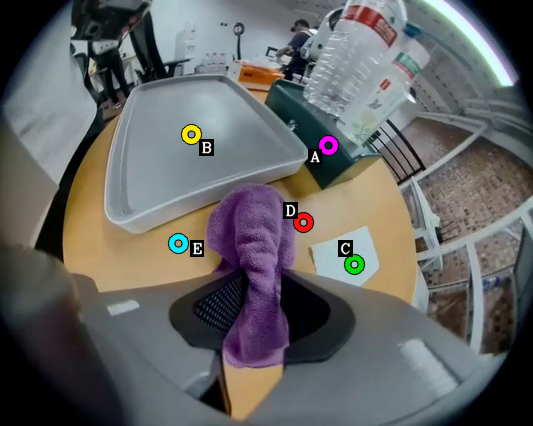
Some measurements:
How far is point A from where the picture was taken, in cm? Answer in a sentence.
The distance between the lens and point A is 17 centimetres.
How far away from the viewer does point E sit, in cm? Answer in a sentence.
The z-distance from the camera to point E is 12 centimetres.
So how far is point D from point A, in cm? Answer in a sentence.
The direct distance between point D and point A works out to 12 centimetres.
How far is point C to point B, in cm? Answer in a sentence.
distance from point C to point B is roughly 32 centimetres
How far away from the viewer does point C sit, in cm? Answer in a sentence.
From the viewpoint of this photo, point C is 16 centimetres away.
